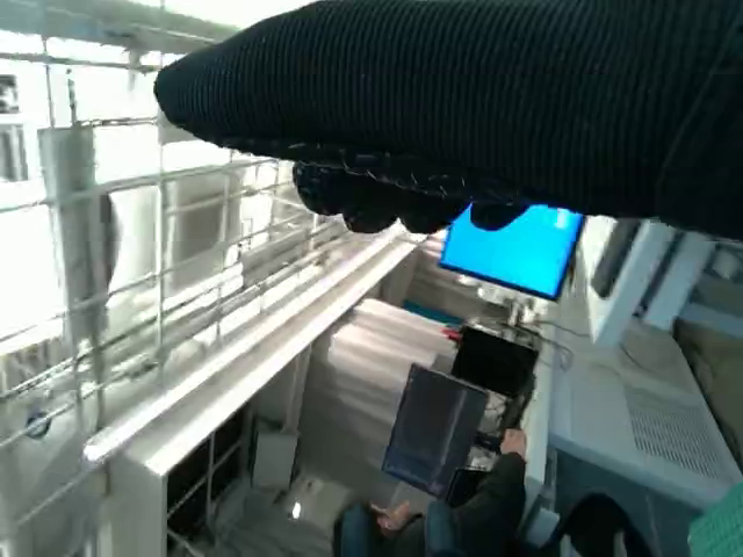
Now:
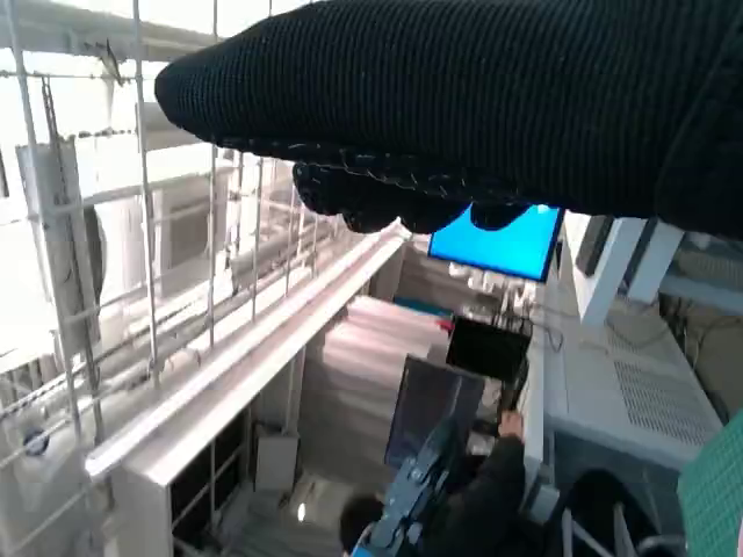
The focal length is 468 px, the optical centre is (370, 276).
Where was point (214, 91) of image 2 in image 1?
on the gripper
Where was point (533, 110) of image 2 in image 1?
on the gripper
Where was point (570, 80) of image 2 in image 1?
on the gripper
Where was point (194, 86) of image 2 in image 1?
on the gripper
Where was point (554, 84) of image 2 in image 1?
on the gripper
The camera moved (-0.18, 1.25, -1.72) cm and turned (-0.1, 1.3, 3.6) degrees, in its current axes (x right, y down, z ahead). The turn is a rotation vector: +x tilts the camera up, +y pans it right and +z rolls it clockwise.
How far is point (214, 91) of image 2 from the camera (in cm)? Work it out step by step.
Match in image 1: it moves with the camera, so can't triangulate
Depth by eye ≈ 7.4 cm
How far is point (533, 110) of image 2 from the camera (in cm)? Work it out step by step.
Match in image 1: it moves with the camera, so can't triangulate
Depth by eye ≈ 5.8 cm
